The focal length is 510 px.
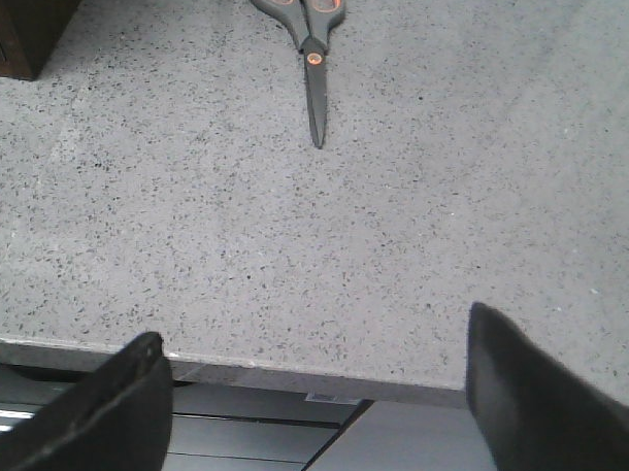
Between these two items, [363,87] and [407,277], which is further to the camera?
[363,87]

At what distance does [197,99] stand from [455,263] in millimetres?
203

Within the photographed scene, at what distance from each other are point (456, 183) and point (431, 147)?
0.110ft

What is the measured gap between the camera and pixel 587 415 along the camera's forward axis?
7.6 centimetres

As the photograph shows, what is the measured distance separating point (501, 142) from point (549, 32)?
16.0 centimetres

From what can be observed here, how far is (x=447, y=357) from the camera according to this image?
278 mm

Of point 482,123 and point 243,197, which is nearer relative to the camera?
point 243,197

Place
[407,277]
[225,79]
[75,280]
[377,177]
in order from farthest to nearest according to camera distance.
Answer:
[225,79], [377,177], [407,277], [75,280]

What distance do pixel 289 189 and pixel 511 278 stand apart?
147 millimetres

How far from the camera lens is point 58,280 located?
26.6 centimetres

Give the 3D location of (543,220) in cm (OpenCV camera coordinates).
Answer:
(15.3, -1.0, 34.1)

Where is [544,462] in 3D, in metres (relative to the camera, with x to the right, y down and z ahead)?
(0.038, 0.037, 0.084)

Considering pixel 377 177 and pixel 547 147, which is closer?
pixel 377 177

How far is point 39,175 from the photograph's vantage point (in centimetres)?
29.6

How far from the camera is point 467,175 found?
0.350 meters

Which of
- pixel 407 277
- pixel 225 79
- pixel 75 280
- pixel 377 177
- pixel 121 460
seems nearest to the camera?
pixel 121 460

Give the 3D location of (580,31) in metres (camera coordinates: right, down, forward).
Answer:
(0.243, -0.187, 0.467)

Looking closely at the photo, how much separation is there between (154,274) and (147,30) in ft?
0.665

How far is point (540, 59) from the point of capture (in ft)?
1.426

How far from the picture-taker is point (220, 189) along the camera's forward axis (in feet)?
1.024

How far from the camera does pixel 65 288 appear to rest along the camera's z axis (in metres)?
0.264

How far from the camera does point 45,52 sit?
0.338m

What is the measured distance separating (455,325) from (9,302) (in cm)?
23.5
